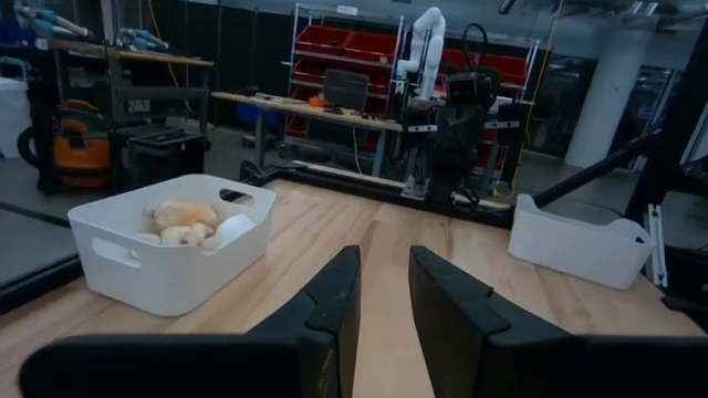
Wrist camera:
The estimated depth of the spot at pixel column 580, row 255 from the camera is 21.6in.
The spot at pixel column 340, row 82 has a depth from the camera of 133.4in.
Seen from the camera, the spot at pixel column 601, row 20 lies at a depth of 171.1in.
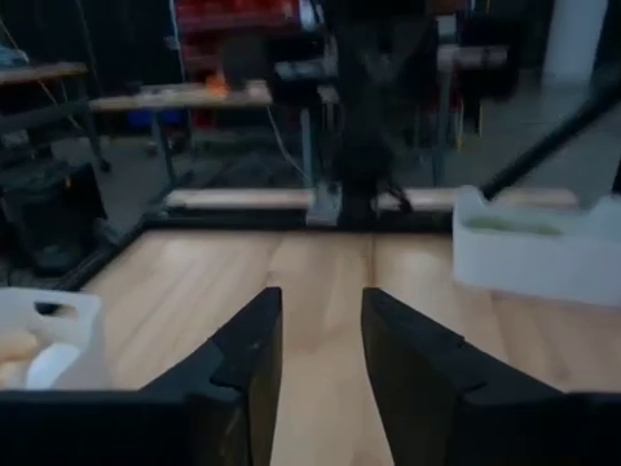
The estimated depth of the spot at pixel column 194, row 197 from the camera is 32.3in.
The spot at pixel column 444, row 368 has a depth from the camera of 2.6in.
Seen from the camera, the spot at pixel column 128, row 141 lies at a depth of 189.8in.
